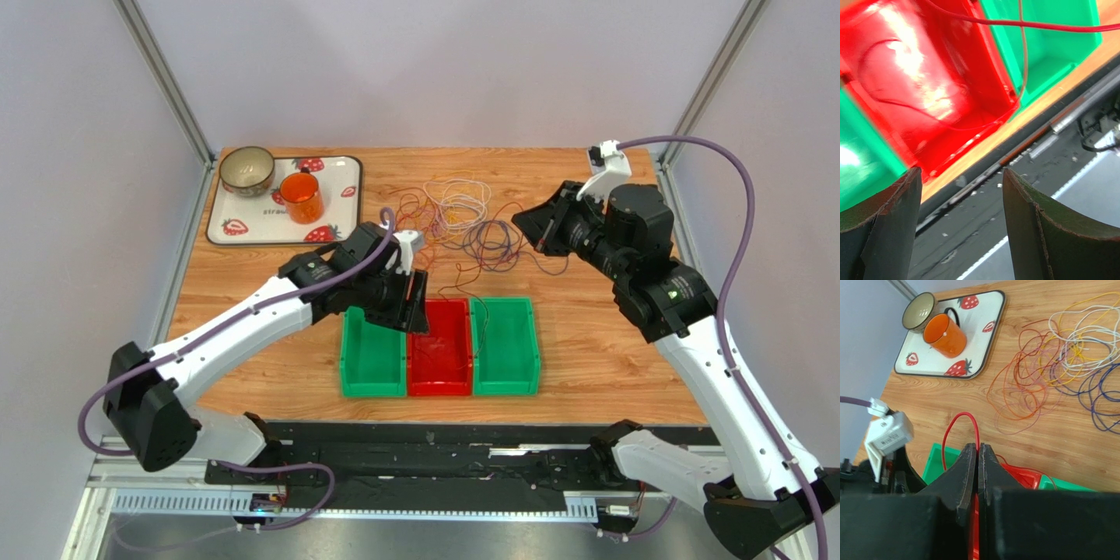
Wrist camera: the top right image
The range from the camera to the red bin located at x=915, y=76 is 26.8 cm.
Relative to my fingers, the red bin located at x=915, y=76 is on my left.
